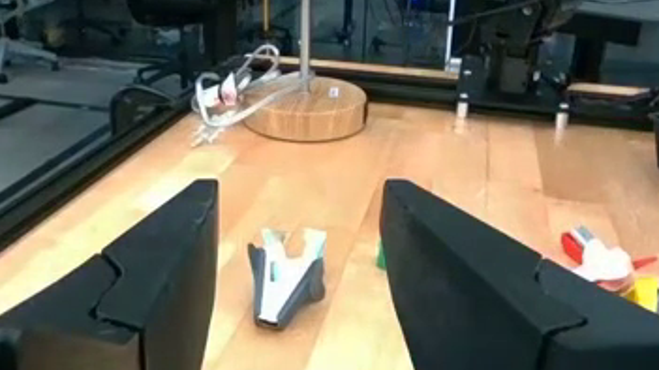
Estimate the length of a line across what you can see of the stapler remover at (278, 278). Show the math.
Real size ≈ 4.7 cm
Edges: (252, 278), (323, 278)
Size in the image = 323 − 252 = 71 px
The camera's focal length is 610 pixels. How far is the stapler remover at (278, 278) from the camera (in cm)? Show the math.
Depth = focal length × real size ÷ size in the image = 610 × 4.7 ÷ 71 = 40.4 cm
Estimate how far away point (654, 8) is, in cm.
109.4
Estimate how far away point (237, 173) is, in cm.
57.9
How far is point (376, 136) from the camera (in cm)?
67.1
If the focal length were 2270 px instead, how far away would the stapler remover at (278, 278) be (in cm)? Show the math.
Depth = focal length × real size ÷ size in the image = 2270 × 4.7 ÷ 71 = 150.3 cm
